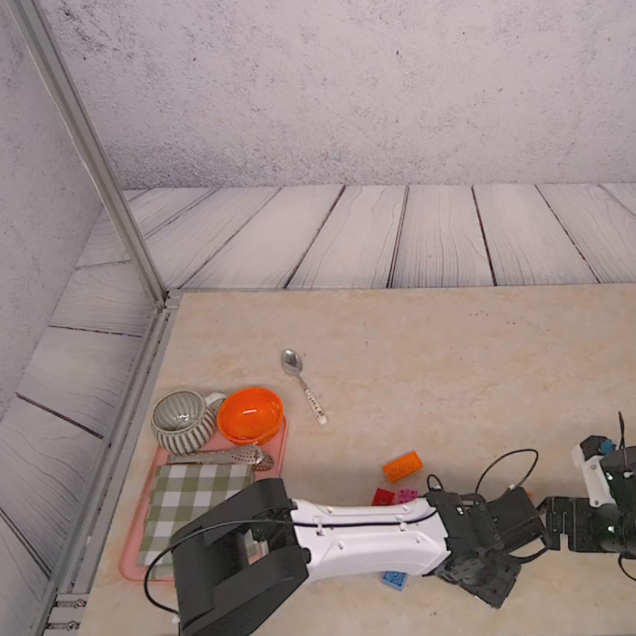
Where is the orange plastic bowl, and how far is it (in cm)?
(249, 416), 99.9 cm
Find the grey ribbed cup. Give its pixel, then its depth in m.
(184, 420), 1.015 m
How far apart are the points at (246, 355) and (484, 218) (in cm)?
54.7
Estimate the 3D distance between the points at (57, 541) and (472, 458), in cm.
68.9
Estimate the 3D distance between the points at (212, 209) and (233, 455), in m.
0.493
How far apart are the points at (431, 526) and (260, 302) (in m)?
0.781
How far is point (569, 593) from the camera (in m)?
0.838
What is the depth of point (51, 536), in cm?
90.0
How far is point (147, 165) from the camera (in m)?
1.044
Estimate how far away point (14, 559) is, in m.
0.813
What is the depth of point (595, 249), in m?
1.205
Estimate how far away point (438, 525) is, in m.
0.584
